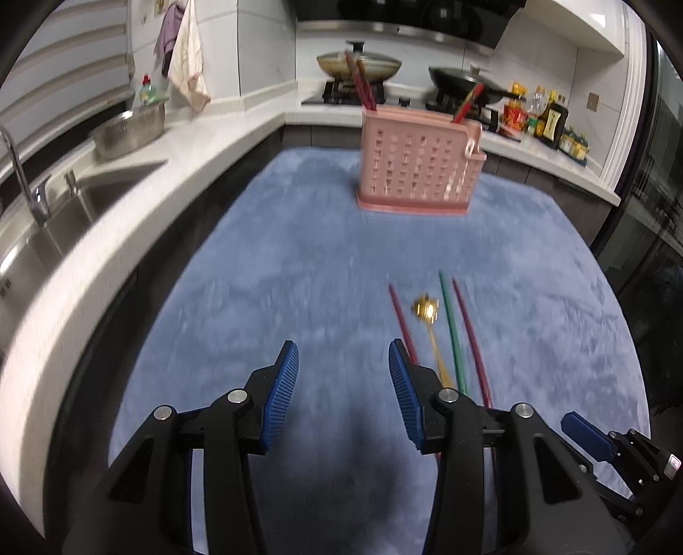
If you measured from the camera, would the blue mat near <256, 299> or the pink slotted utensil holder near <414, 167> be closer? Answer in a sentence.
Pretty sure it's the blue mat.
Looking at this photo, is the surface at <550, 202> farther from the camera than the surface at <435, 89>? Reply YES or NO.
NO
How far is the surface at <273, 73> beyond the surface at <499, 150> as seen from the camera? Answer in a sentence.
That's about 15.2 centimeters.
Where along the depth axis is the surface at <425, 64>, counting from the camera? Answer in a sentence.
The camera is 87.7 centimeters from the surface at <425, 64>.
Distance of the surface at <501, 105> from the lens? Tell me briefly.
Around 91.3 centimeters.
Tell me how far into the scene the surface at <493, 80> sits, measured from the camera. Tell me briefly.
Around 84.5 centimeters.
Could you tell me how far apart the surface at <493, 80> and the pink slotted utensil holder near <414, 167> really are? Answer in a sentence.
My estimate is 115.3 centimeters.
Taking depth into account, what's the distance between the blue mat near <256, 299> and the surface at <501, 105>? Tell me briefly.
roughly 139.9 centimeters
